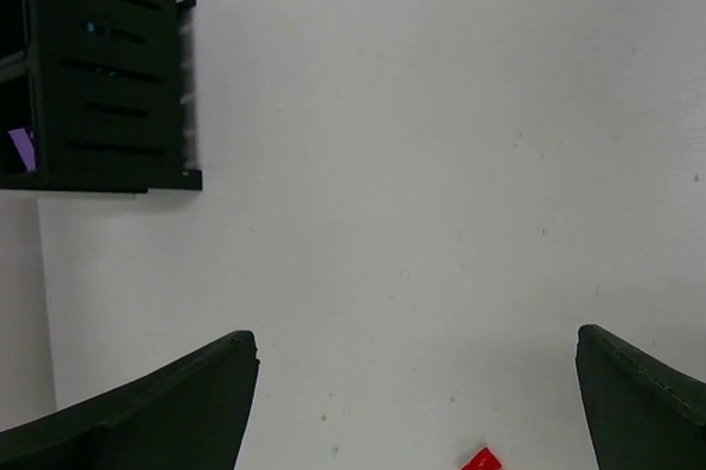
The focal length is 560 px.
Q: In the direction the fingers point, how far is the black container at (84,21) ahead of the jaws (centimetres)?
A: I'd say 34cm.
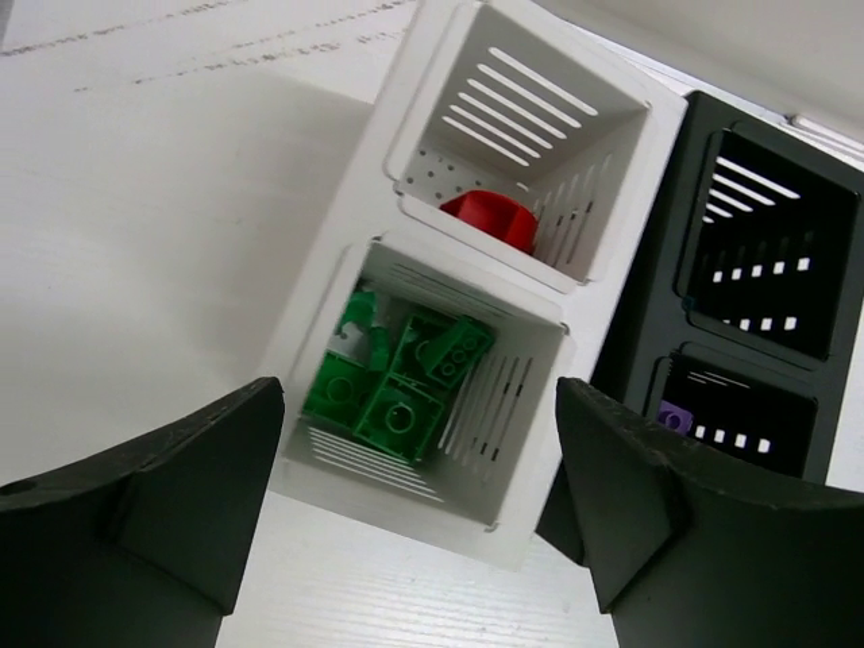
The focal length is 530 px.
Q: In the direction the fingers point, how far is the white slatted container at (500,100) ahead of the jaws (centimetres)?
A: I'd say 14cm.
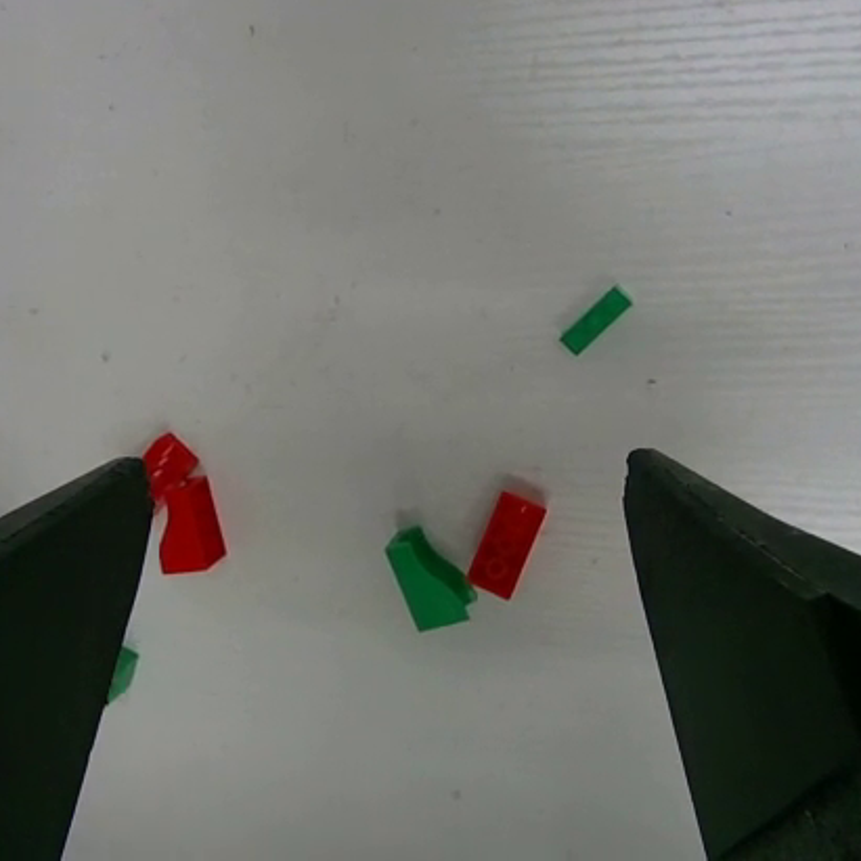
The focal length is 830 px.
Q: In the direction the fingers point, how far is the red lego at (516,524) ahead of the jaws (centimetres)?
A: I'd say 5cm.
